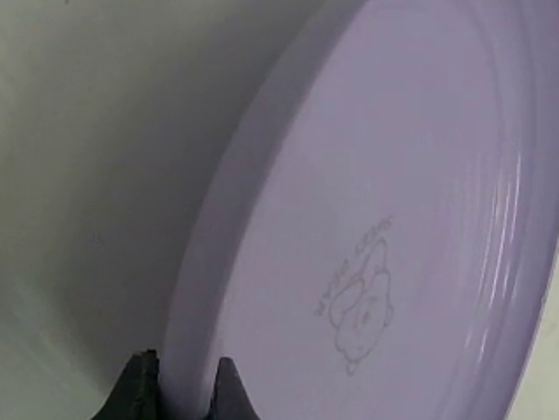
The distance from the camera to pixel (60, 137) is 15 centimeters.
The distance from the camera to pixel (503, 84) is 21 centimeters.
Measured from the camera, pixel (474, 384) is 25 centimeters away.
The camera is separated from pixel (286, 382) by 18 centimeters.
